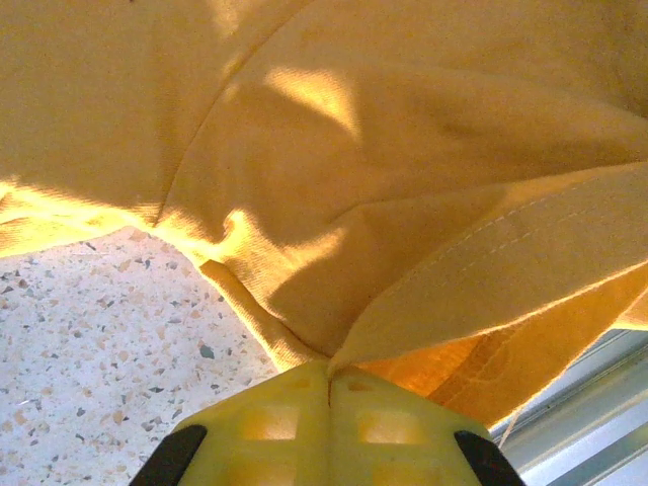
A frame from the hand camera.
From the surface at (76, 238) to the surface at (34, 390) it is 1.8 in.
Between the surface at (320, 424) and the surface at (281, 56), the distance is 3.7 in.
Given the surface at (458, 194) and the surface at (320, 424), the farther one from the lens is the surface at (458, 194).
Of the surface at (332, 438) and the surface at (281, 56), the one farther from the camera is the surface at (281, 56).
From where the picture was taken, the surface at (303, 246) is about 4.4 in away.
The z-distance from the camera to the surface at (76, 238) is 4.4 in.
